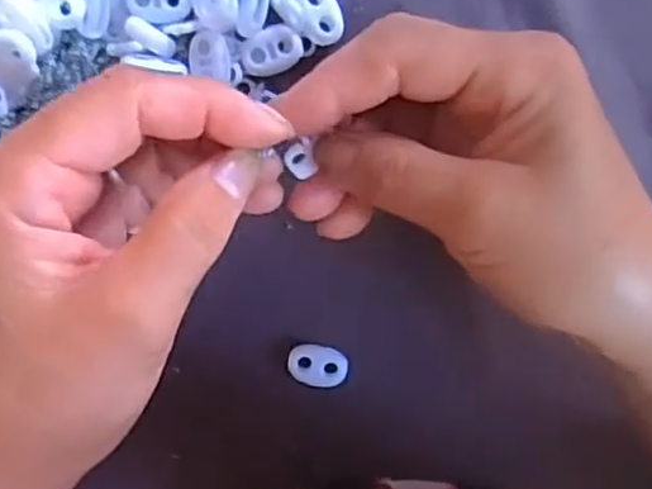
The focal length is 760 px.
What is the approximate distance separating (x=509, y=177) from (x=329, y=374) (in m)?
0.121

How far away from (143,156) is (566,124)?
127mm

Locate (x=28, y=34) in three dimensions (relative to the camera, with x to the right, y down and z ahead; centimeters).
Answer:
(-9.8, -7.0, 26.6)

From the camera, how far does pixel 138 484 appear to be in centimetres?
29.7

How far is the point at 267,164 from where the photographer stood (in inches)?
8.96

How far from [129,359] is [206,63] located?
0.121 metres

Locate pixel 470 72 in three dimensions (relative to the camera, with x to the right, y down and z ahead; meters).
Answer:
(0.041, -0.048, 0.210)

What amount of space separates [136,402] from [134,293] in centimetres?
3.2

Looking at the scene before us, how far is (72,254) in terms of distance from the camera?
0.199m

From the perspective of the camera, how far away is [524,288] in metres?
0.208

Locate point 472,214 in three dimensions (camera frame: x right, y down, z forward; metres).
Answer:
(0.041, -0.008, 0.205)

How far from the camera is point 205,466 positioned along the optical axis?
30.2cm

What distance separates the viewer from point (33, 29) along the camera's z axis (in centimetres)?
26.6

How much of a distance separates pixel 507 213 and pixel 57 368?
0.121 meters

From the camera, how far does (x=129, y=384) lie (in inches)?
7.88

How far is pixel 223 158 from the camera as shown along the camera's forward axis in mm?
218

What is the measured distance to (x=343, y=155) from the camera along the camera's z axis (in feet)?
0.745

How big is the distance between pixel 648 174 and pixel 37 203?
8.68 inches
